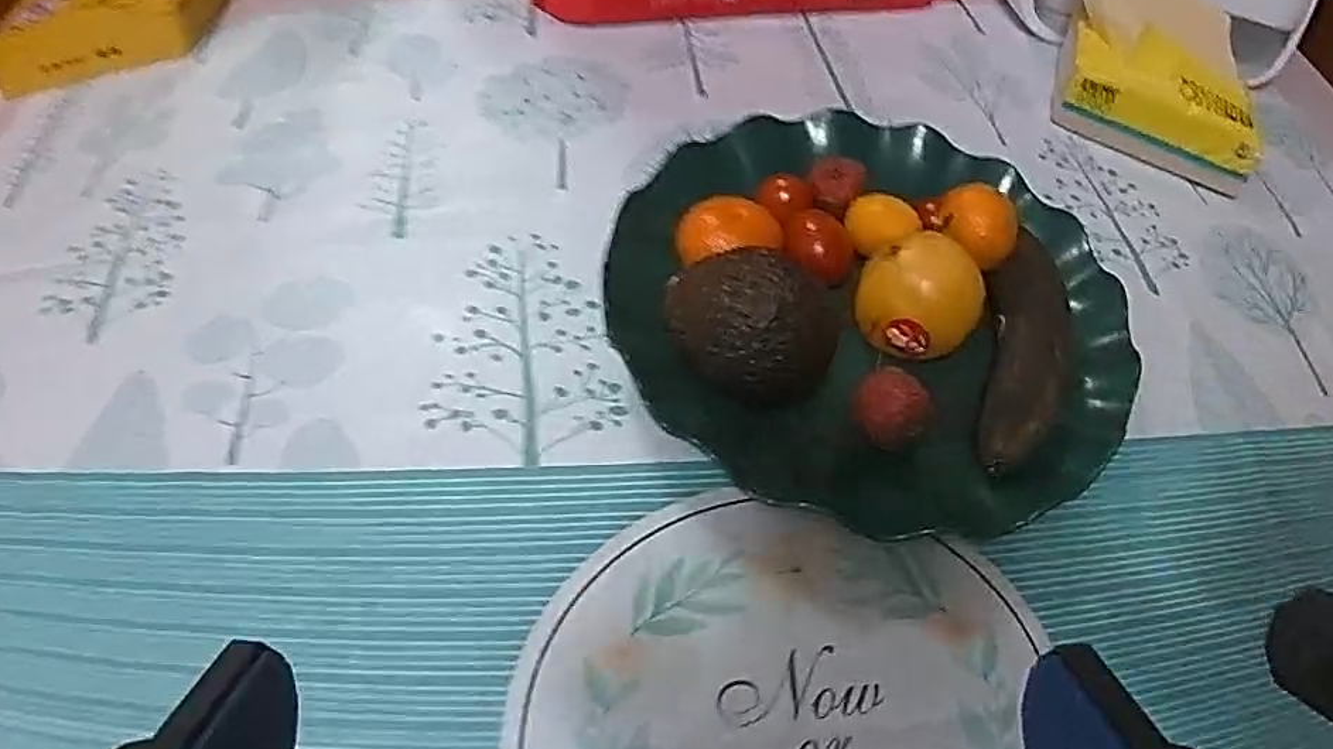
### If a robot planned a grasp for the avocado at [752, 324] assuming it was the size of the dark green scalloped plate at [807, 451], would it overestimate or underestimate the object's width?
overestimate

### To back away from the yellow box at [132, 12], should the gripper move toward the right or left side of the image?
right

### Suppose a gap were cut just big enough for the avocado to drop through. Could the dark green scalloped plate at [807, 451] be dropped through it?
no

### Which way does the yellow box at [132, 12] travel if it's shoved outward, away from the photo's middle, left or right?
left

